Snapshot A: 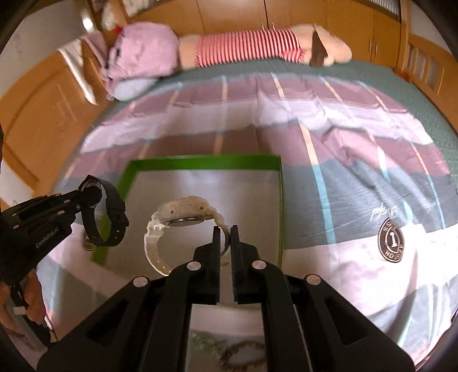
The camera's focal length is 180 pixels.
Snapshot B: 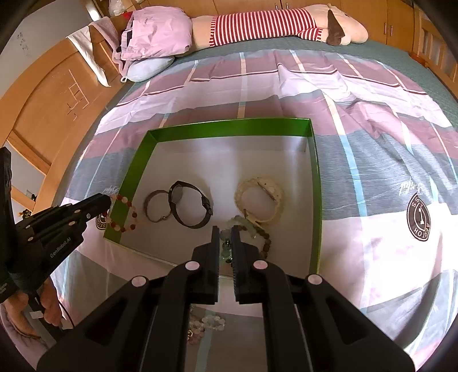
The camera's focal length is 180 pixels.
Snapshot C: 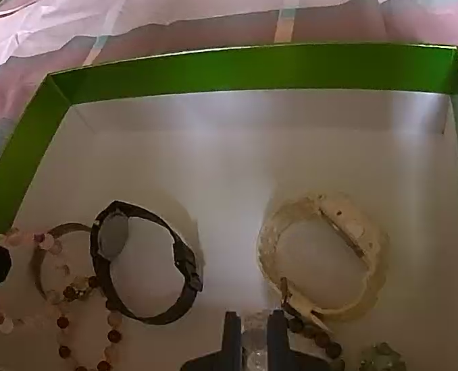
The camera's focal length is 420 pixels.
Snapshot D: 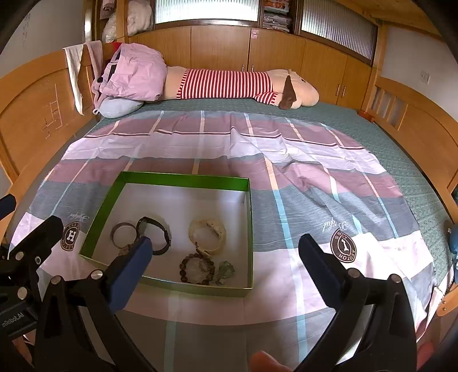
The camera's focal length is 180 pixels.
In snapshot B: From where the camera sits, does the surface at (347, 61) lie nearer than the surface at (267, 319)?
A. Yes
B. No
B.
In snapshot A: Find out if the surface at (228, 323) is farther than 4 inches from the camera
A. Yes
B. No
A.
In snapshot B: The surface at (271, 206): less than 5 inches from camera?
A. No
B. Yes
A.
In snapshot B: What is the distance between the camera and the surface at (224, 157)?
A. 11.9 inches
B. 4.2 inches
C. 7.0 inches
A.
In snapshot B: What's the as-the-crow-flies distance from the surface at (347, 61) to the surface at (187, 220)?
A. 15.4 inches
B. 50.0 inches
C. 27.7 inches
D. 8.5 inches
C.
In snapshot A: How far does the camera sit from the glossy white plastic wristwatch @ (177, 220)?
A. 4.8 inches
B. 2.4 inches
A.
